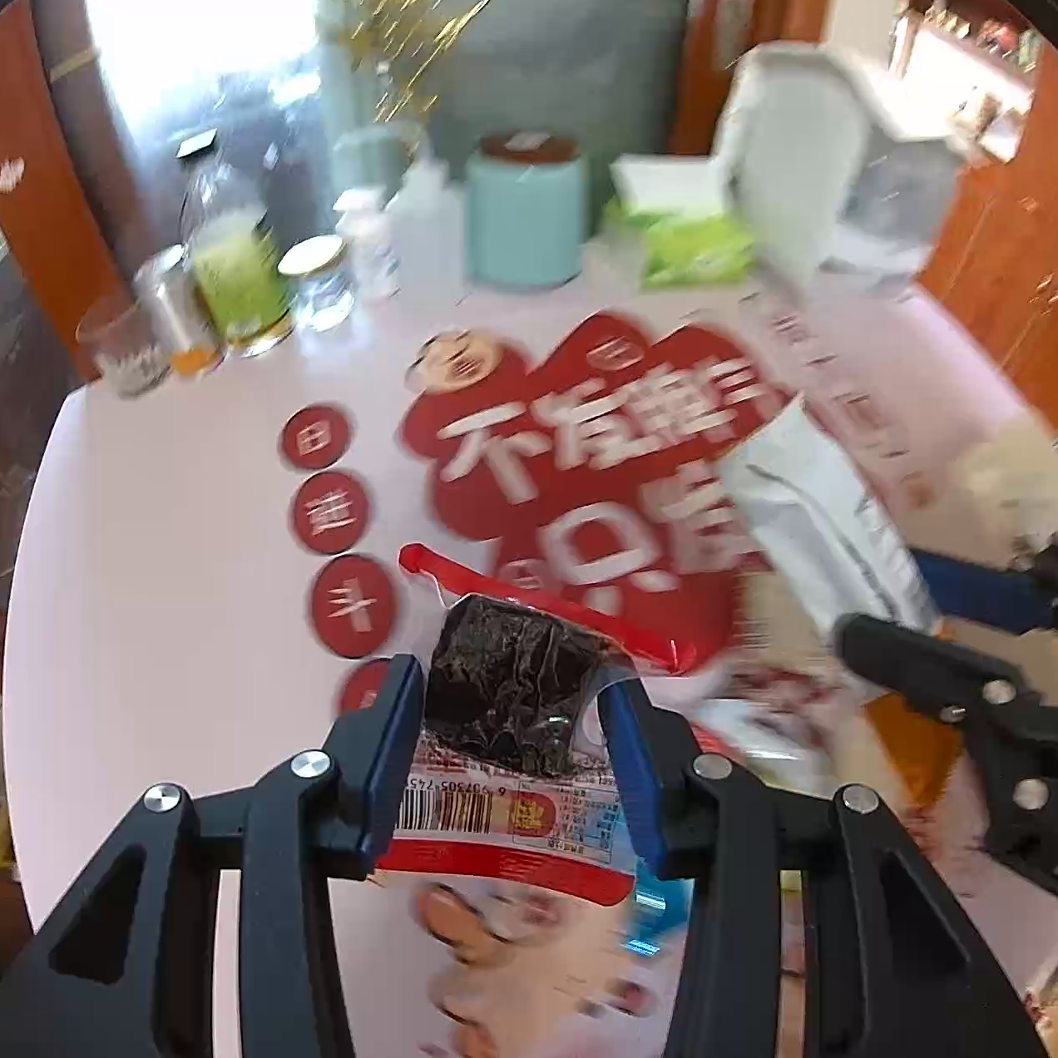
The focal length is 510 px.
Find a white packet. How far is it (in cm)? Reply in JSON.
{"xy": [846, 571], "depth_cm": 10.5}
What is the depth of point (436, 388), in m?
0.347
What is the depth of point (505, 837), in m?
0.104
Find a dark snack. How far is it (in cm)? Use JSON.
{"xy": [508, 673], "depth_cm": 11.0}
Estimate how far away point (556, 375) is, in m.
0.356
